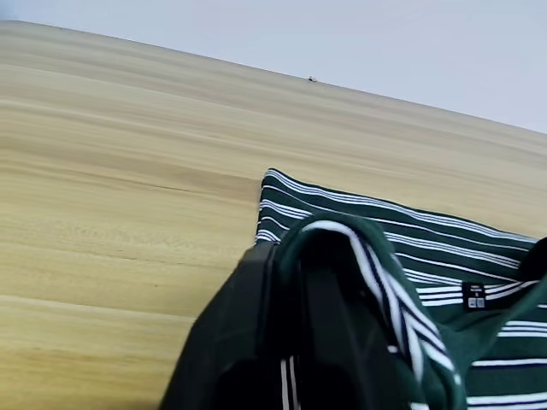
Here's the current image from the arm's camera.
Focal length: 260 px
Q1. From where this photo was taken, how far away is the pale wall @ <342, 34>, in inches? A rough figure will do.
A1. 22

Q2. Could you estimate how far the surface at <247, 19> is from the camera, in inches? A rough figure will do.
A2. 22

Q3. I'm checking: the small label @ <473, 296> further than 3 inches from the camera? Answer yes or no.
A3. yes

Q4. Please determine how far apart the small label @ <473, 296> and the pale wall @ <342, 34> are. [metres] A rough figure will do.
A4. 0.61

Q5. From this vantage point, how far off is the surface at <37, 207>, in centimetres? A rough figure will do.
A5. 15

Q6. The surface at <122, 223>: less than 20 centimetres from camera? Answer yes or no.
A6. yes

